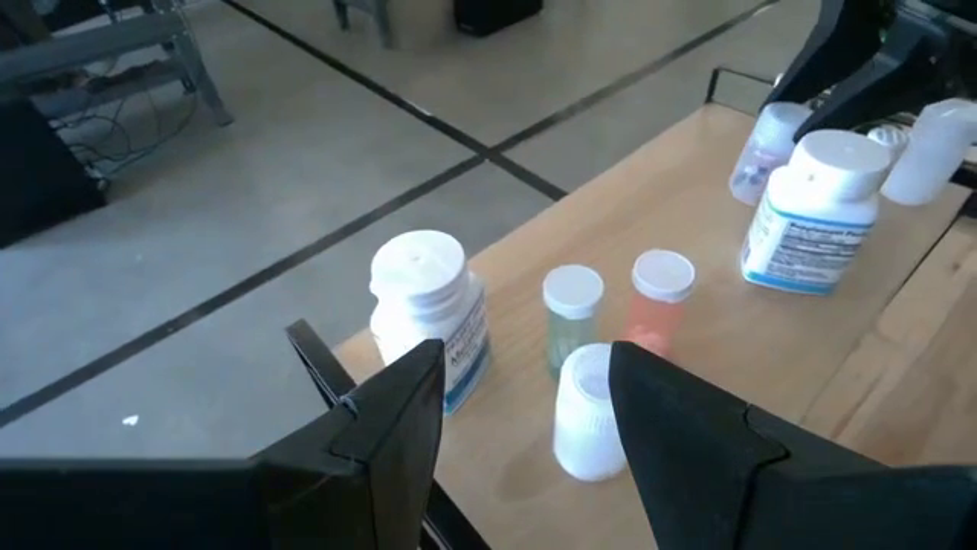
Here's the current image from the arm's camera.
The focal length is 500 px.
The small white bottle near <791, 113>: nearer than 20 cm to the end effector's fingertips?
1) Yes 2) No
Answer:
2)
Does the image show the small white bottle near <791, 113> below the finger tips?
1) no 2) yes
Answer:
1)
